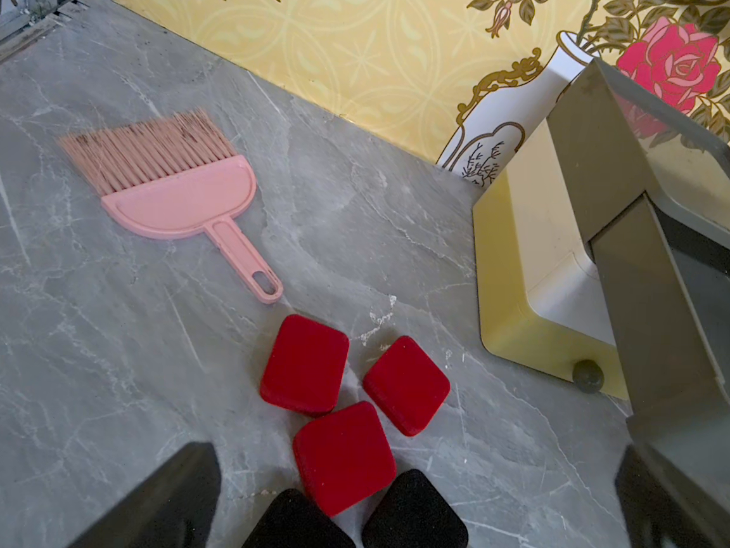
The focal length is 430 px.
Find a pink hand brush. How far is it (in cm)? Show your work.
Location: (168, 173)
Edge pixels: (124, 127), (277, 298)
Span in pixels = √((277 - 124)² + (298 - 127)²) = 229 px
Real span ≈ 19.0 cm
Distance from the camera = focal length × real span / span in pixels = 430 × 19.0 / 229 = 35.7 cm
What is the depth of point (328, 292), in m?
0.373
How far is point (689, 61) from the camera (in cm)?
49.7
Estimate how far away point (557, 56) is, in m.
0.497
